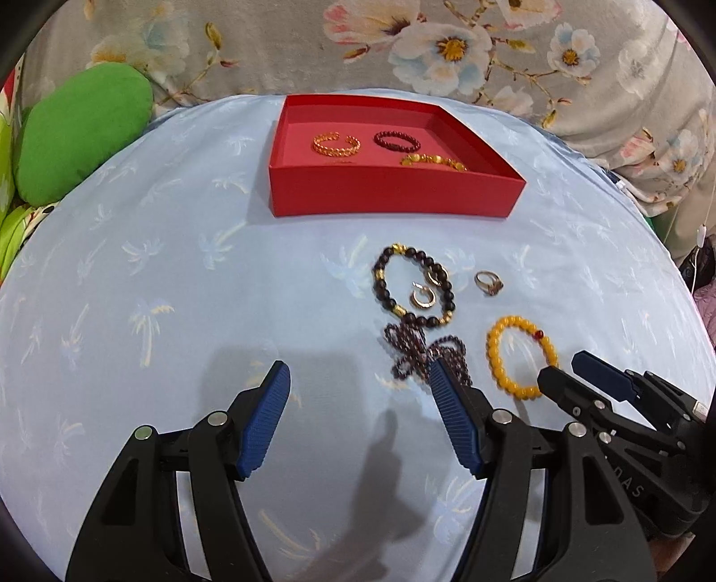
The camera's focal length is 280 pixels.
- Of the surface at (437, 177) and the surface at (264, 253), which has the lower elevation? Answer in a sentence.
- It's the surface at (264, 253).
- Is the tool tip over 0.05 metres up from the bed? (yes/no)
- no
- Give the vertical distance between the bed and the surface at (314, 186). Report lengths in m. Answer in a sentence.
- Its height is 0.030 metres.
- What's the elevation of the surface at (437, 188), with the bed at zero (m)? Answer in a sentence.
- Its height is 0.030 metres.
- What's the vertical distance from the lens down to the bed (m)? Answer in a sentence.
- It's 0.153 metres up.
